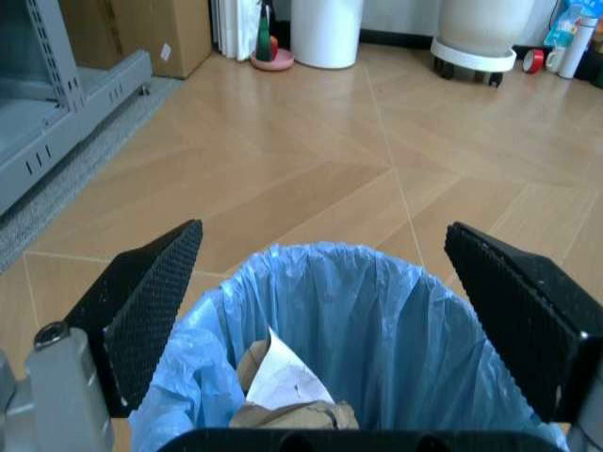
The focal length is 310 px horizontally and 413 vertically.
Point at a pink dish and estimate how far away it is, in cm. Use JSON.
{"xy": [284, 61], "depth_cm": 145.1}
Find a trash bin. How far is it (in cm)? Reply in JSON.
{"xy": [325, 25], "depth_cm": 141.2}
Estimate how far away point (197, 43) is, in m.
1.369
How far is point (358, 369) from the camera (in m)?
0.301
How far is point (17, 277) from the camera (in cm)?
56.3
